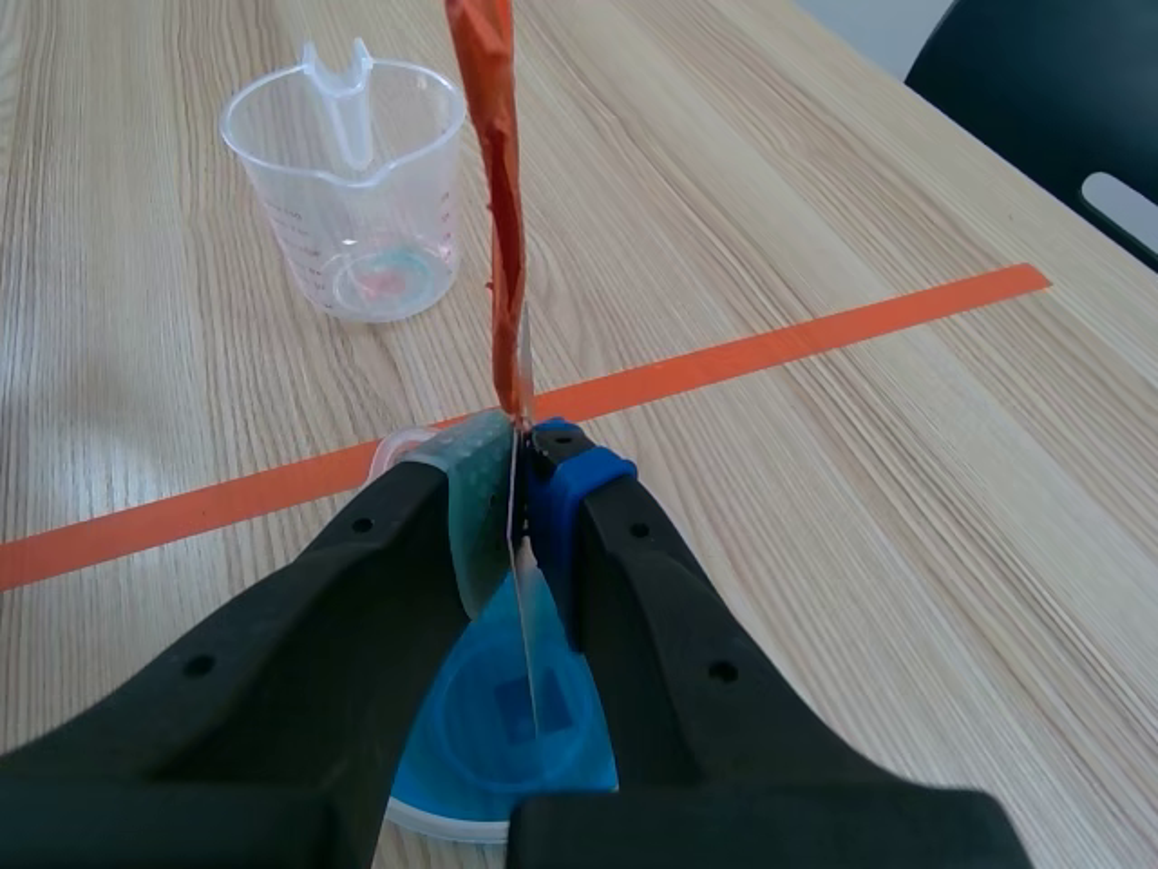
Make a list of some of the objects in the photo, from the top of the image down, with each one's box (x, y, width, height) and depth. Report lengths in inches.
1. black chair: [906, 0, 252, 272]; 21.1 in
2. clear plastic measuring cup: [221, 40, 244, 282]; 13.0 in
3. orange tape strip: [0, 264, 1049, 328]; 10.4 in
4. blue plastic bowl: [387, 576, 230, 268]; 8.3 in

